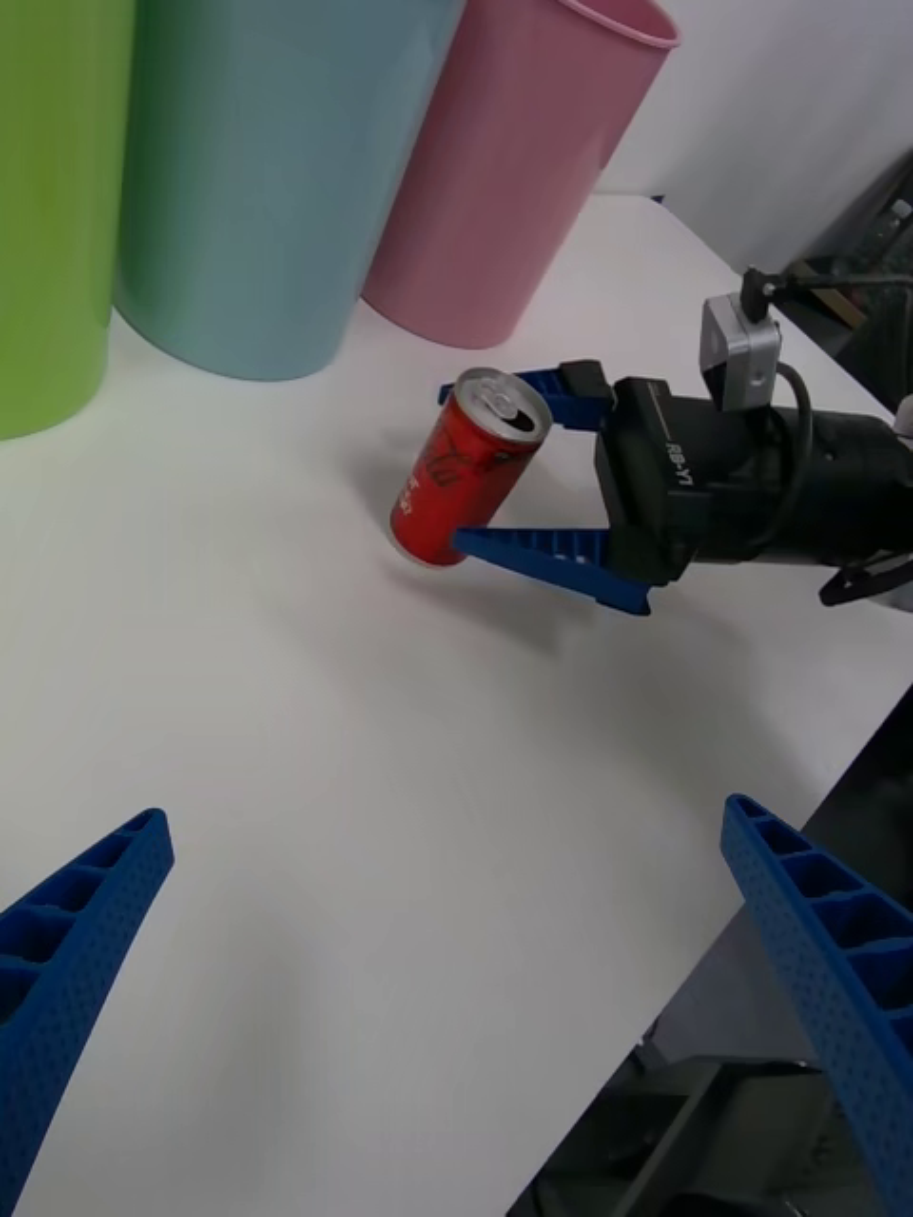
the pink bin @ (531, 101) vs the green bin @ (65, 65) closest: green bin
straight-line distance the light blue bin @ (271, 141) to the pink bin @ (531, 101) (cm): 17.3
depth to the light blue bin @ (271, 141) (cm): 34.9
